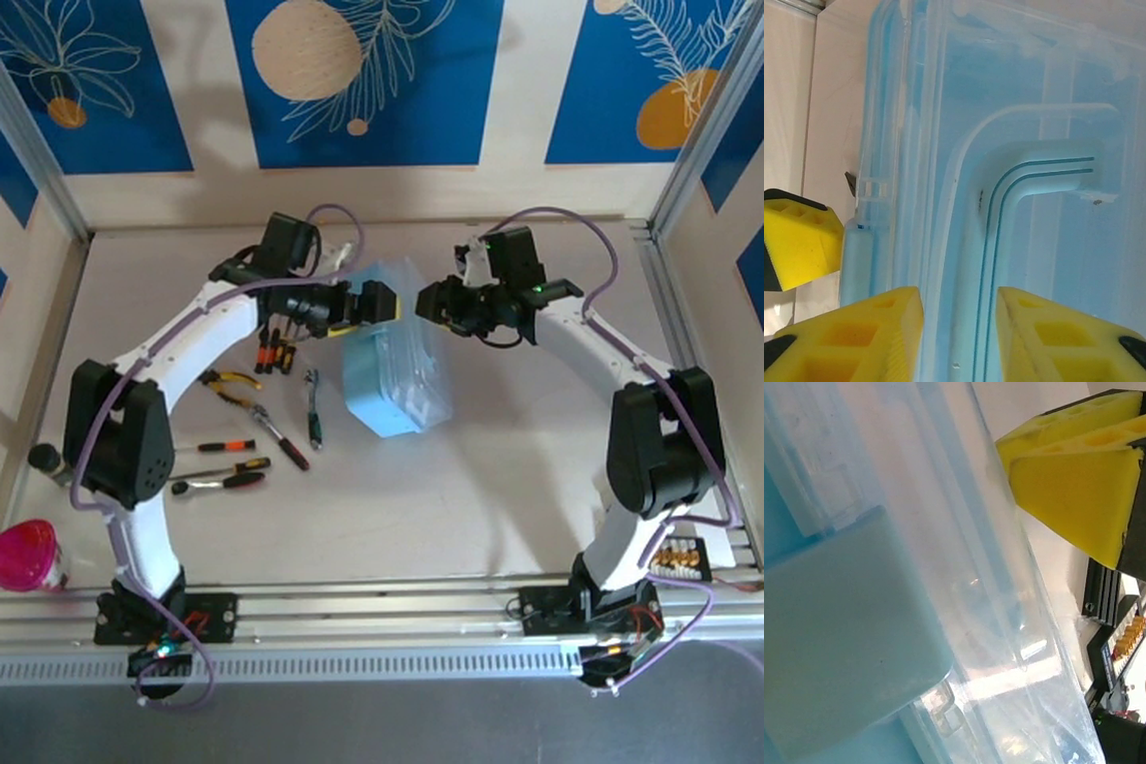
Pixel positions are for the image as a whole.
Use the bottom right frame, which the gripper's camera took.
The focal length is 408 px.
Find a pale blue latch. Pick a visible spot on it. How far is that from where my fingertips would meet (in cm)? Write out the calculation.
Where the fingertips would meet: at (944, 670), depth ≈ 9.4 cm
Pale blue latch: at (834, 634), depth ≈ 10.0 cm
Ahead = object depth - fingertip depth = 10.0 - 9.4 = 0.6 cm
Right of the fingertips ≈ -2.7 cm
Down from the fingertips ≈ -0.7 cm
Straight-line distance = √(ahead² + right² + down²) = √(0.6² + (-2.7)² + (-0.7)²) = 2.9 cm
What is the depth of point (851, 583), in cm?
10.3
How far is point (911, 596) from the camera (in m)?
0.109
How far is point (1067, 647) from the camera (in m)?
0.482
